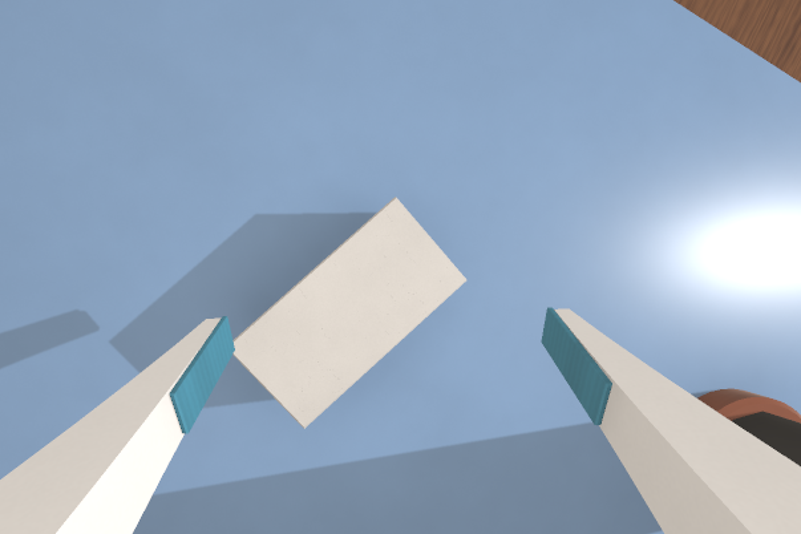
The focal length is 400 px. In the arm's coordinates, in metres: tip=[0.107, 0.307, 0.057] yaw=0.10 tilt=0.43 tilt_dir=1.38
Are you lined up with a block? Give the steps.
Block: at (347, 312)
Going straight down, the gripper lands at: (365, 306)
Offset right in the image ≈ -0.008 m
Offset up in the image ≈ -0.002 m
Image right, in the arm's axes = (cos(yaw), sin(yaw)) = (cos(0.10), sin(0.10)) = (0.995, 0.100)
Image up, in the arm's axes = (-sin(yaw), cos(yaw)) = (-0.100, 0.995)
Move = offset right * image right + offset up * image up = -0.008 * (0.995, 0.100) + (-0.002) * (-0.100, 0.995) = (-0.008, -0.003) m
Target = tip + move = (0.107, 0.307) + (-0.008, -0.003) = (0.099, 0.304) m
Distance to move = sqrt((-0.008)^2 + (-0.003)^2) = 0.009 m
Lined up (within 0.02 m)? 0.009 < 0.02, so yes
